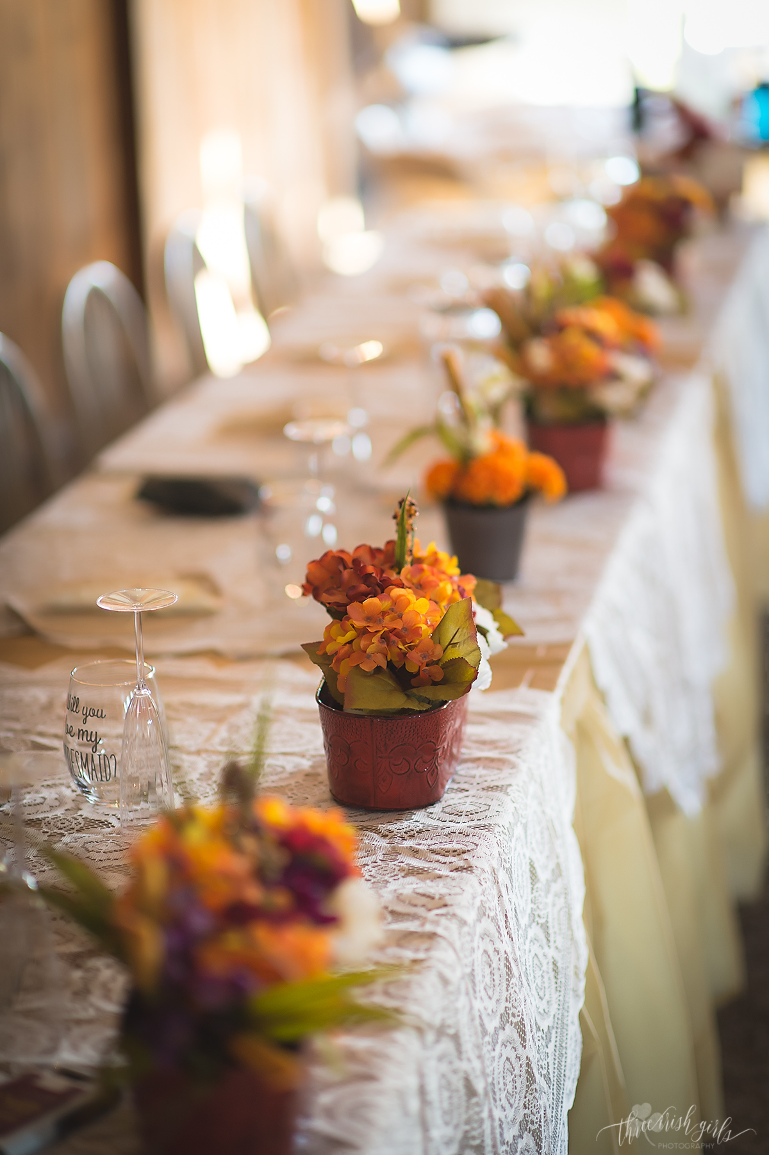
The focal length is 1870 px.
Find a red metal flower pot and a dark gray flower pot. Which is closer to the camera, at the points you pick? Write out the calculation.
Red metal flower pot: at (391, 753), depth ≈ 148.9 cm
Dark gray flower pot: at (487, 537), depth ≈ 189.8 cm
Compare the depths: 148.9 < 189.8
Closer to the camera: red metal flower pot
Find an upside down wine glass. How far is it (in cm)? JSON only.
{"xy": [142, 720], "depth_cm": 149.7}
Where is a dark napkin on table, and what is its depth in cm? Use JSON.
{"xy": [201, 496], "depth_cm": 219.6}
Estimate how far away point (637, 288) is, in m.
2.979
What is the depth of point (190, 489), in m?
2.205
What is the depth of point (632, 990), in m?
1.822
